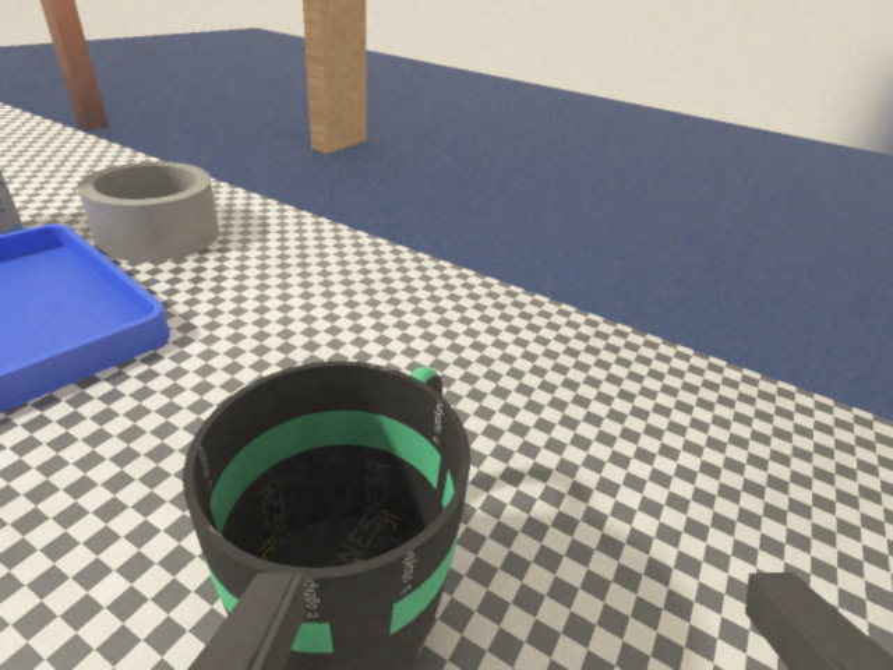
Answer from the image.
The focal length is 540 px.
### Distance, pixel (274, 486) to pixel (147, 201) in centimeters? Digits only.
29.6

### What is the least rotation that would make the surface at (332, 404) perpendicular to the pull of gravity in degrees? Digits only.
89

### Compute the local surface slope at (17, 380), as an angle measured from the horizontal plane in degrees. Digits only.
90

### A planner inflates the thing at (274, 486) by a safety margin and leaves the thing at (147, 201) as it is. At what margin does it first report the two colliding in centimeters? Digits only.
28.5

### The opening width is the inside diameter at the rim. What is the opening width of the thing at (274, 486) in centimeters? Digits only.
8.1

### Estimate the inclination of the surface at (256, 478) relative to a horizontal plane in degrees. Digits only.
87

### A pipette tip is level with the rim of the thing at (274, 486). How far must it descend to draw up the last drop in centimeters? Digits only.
8.6

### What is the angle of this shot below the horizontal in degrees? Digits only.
36

